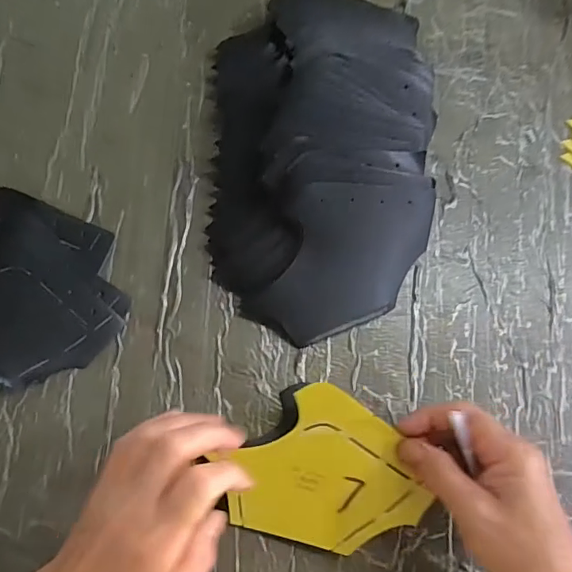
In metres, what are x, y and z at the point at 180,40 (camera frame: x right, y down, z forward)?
(-0.087, -0.197, 0.429)

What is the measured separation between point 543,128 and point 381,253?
181 mm

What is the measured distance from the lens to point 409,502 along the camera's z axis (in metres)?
0.319

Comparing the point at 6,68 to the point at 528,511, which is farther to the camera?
the point at 6,68

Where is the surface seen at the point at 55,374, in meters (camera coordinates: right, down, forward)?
(-0.161, 0.062, 0.339)

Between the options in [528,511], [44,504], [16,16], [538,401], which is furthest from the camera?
[16,16]

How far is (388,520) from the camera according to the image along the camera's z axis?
0.321 m

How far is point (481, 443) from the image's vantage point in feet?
0.999

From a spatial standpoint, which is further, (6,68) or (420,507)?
(6,68)

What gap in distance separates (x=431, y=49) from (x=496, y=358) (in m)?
0.255

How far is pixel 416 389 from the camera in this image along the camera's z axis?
371 mm

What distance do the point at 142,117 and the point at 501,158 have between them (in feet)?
0.931

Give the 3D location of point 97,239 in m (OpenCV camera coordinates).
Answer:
(-0.139, -0.034, 0.369)

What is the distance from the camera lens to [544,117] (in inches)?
17.55

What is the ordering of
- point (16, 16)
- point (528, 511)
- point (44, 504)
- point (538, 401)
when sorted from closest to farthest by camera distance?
1. point (528, 511)
2. point (44, 504)
3. point (538, 401)
4. point (16, 16)

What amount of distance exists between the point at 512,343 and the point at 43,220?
355 millimetres

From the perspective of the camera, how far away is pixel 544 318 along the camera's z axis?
0.398 m

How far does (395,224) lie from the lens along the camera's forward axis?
37.5 centimetres

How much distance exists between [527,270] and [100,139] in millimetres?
340

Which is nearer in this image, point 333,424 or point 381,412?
point 333,424

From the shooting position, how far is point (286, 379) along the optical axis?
0.362 meters

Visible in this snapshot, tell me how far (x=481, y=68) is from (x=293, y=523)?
0.385 metres

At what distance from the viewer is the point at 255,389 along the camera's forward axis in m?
0.357
